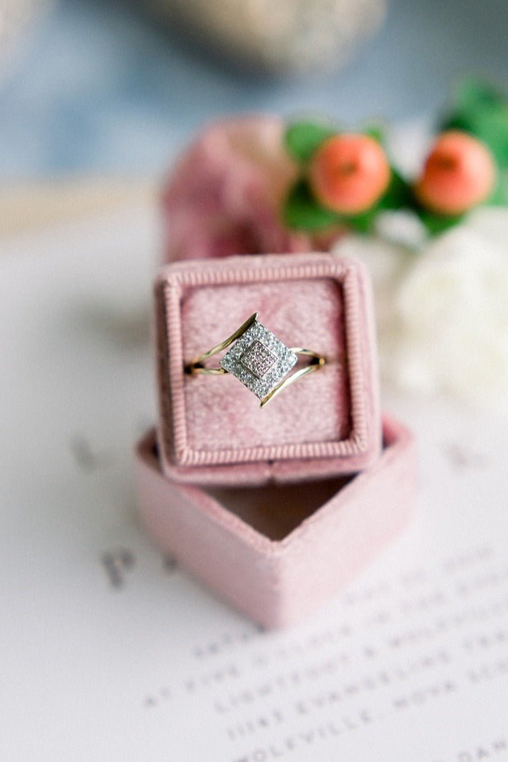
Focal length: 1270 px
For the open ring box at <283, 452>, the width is 41 millimeters.
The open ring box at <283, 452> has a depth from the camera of 194 millimeters.
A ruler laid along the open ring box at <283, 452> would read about 57 millimeters.
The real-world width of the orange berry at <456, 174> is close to 12 millimeters.
